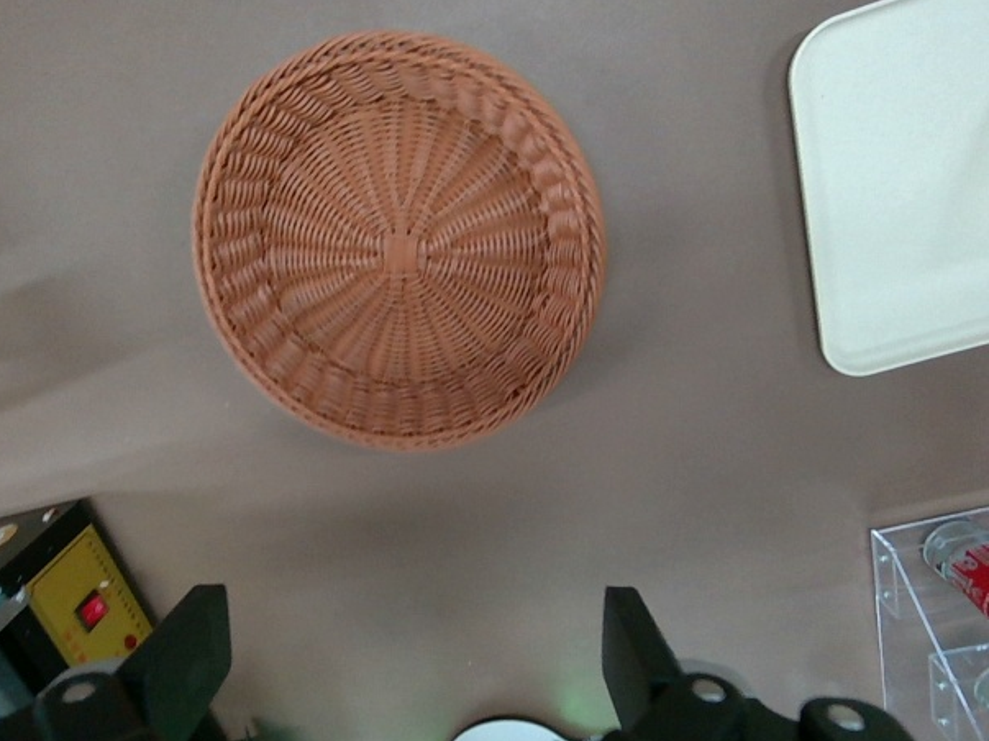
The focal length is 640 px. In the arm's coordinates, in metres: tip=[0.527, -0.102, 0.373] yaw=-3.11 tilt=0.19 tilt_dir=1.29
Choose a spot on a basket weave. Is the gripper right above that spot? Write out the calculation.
Basket weave: pixel (401, 243)
Going straight down, the gripper lands at: (476, 303)
Offset right in the picture ≈ -0.058 m
Offset up in the picture ≈ 0.047 m
Picture right, in the arm's axes = (cos(yaw), sin(yaw)) = (cos(-3.11), sin(-3.11)) = (-1.000, -0.032)
Picture up, in the arm's axes = (-sin(yaw), cos(yaw)) = (0.032, -1.000)
Move = offset right × picture right + offset up × picture up = -0.058 × (-1.000, -0.032) + 0.047 × (0.032, -1.000) = (0.060, -0.045) m
Goal = tip + move = (0.527, -0.102) + (0.060, -0.045) = (0.587, -0.147) m
Length of the move = √(0.060² + (-0.045)²) = 0.075 m
Lined up (within 0.02 m)? 0.075 ≥ 0.02, so no
